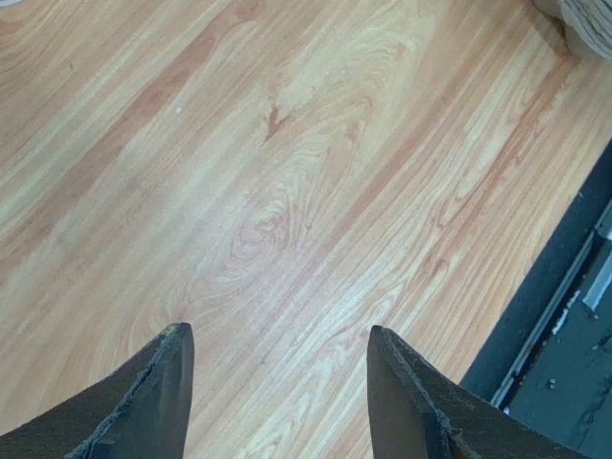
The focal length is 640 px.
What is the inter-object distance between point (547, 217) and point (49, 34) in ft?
1.163

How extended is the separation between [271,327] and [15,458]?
315mm

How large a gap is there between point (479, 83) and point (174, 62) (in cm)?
22.0

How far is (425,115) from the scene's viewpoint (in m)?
0.450

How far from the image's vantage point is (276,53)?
417mm

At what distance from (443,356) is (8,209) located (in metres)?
0.282

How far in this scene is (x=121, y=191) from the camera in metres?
0.367

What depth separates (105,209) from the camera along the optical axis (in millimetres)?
361

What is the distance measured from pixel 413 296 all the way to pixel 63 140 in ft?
0.775

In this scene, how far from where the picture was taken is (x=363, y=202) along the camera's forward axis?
421mm

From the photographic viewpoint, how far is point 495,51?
482 millimetres

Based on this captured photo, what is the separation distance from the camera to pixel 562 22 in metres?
0.510

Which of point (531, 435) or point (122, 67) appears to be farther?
point (122, 67)

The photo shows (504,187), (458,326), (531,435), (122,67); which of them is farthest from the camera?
(504,187)

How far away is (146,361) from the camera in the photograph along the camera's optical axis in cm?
11.8

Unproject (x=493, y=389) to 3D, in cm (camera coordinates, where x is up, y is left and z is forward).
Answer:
(-11.0, -12.8, 43.8)

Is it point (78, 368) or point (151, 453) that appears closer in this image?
point (151, 453)

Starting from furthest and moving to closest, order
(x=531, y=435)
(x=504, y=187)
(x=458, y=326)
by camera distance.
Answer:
(x=504, y=187) → (x=458, y=326) → (x=531, y=435)

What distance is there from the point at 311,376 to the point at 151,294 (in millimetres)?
109

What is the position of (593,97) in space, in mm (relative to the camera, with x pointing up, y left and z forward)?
(102, -223, 510)

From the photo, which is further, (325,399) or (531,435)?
(325,399)

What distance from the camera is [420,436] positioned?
0.092 metres

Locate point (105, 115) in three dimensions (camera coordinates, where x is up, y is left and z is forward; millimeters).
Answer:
(65, 116, 370)
